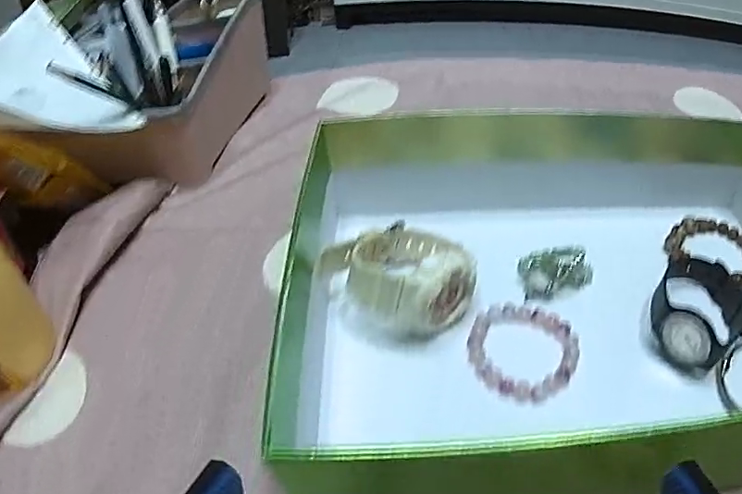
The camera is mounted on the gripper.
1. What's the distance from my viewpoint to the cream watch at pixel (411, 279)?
25.9 cm
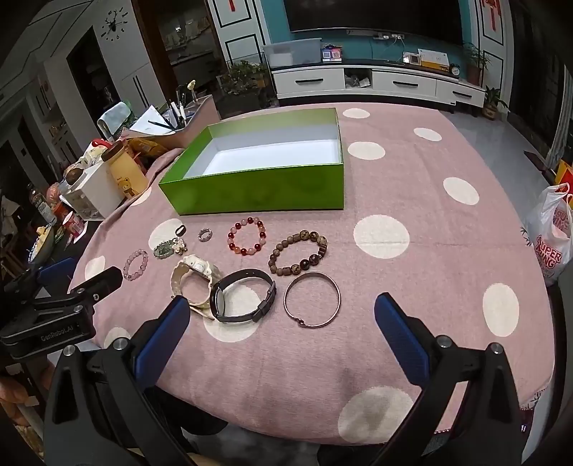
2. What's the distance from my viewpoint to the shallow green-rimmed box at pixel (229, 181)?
28.0 cm
